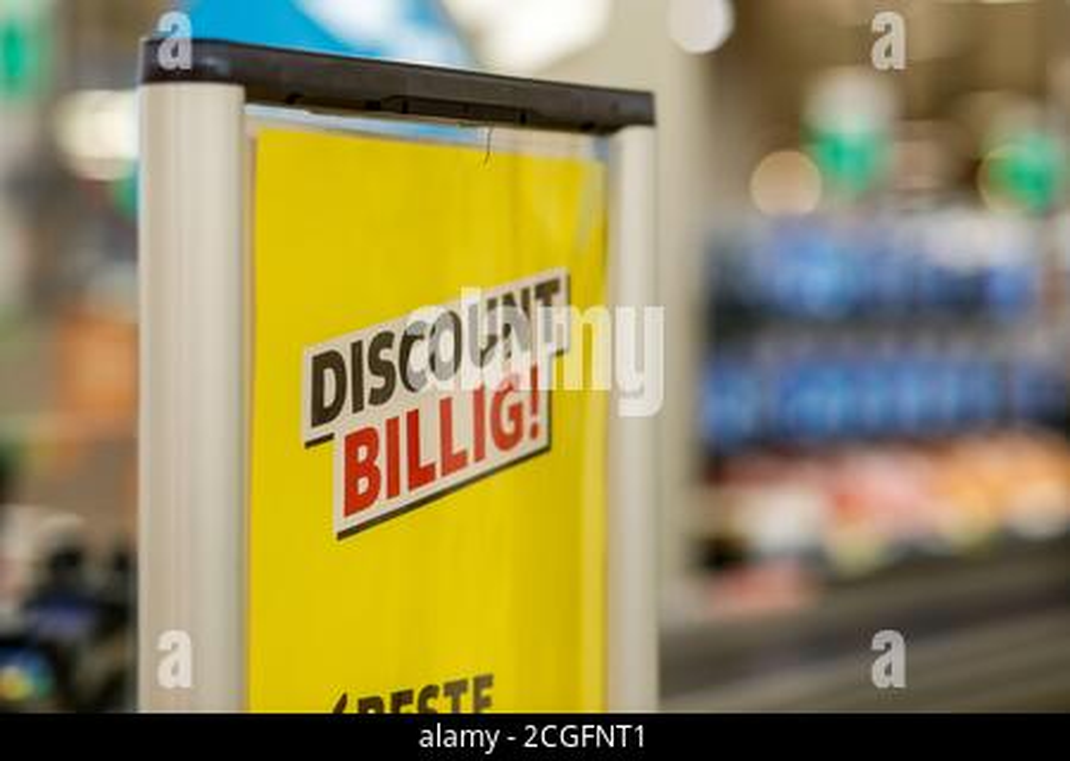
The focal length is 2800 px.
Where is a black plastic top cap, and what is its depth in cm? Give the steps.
Position in the image: (398, 86)
Opposite edges: (141, 58), (650, 115)
Size in the image = sqrt((650 - 141)**2 + (115 - 58)**2) = 512 px
True size ~ 36.4 cm
Depth = focal length * true size / size in the image = 2800 * 36.4 / 512 = 199.1 cm
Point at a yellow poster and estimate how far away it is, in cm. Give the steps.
Position in the image: (414, 443)
Opposite edges: (414, 143), (433, 709)
Size in the image = sqrt((433 - 414)**2 + (709 - 143)**2) = 566 px
True size ~ 41.4 cm
Depth = focal length * true size / size in the image = 2800 * 41.4 / 566 = 204.8 cm
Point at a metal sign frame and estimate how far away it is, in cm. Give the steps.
Position in the image: (219, 336)
Opposite edges: (234, 707), (391, 65)
Size in the image = sqrt((391 - 234)**2 + (707 - 65)**2) = 661 px
True size ~ 44.8 cm
Depth = focal length * true size / size in the image = 2800 * 44.8 / 661 = 189.8 cm
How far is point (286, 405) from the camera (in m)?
1.962
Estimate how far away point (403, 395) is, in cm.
204.4
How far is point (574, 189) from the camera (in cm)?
212.8
